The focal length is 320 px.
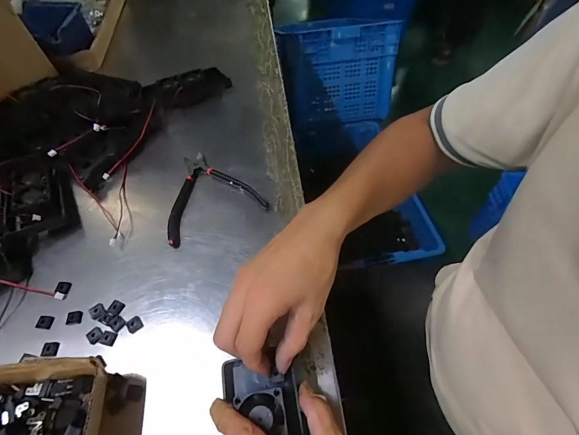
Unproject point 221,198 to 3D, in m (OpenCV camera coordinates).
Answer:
(-0.090, -0.025, 0.420)

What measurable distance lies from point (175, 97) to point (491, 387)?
23.69 inches

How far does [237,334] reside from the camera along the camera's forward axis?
242mm

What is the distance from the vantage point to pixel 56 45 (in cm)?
58.3

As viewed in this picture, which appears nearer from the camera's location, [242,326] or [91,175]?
[242,326]

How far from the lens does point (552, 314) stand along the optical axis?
26.1cm

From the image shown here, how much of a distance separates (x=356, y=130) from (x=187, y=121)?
0.849 m

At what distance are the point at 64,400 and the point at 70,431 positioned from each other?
2.7 centimetres

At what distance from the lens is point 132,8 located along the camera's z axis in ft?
2.744

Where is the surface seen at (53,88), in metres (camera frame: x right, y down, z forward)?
(-0.361, -0.197, 0.484)

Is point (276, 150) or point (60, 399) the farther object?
point (276, 150)

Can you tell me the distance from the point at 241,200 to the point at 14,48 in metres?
0.461

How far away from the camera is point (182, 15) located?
31.43 inches

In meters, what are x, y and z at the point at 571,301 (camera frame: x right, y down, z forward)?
(0.222, 0.066, 0.250)

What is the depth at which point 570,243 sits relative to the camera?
0.818 feet

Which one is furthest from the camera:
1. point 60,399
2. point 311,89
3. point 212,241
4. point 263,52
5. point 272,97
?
point 311,89

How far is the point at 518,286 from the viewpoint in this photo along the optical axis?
285 mm

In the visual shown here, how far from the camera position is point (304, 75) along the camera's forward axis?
112.8 cm

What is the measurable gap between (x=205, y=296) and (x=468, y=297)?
310 millimetres

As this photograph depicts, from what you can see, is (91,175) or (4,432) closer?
(4,432)

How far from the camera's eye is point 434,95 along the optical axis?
2.110 metres

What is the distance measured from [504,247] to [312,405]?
8.97 inches

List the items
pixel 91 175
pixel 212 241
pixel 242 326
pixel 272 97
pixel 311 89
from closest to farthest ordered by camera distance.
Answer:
pixel 242 326 → pixel 212 241 → pixel 91 175 → pixel 272 97 → pixel 311 89
